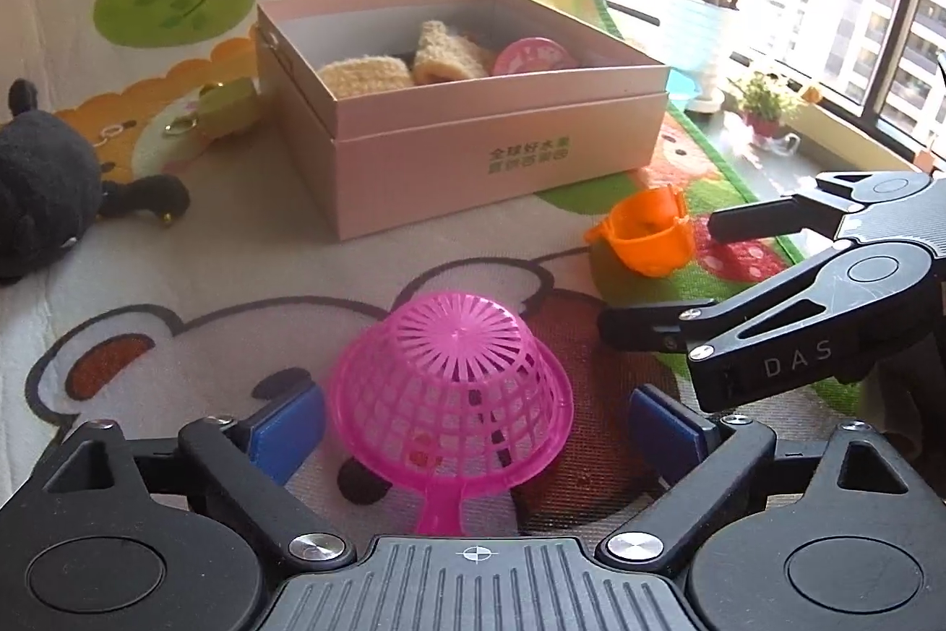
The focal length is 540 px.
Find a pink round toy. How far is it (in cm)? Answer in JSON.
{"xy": [535, 53], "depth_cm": 32.8}
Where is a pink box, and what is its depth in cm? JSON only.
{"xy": [423, 152], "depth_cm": 23.2}
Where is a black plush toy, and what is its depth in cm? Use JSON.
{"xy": [29, 194], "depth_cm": 17.1}
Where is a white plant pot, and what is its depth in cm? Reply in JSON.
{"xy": [699, 31], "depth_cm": 158.0}
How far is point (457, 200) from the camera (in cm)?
26.0
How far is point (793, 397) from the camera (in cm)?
19.0
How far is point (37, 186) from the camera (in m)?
0.174
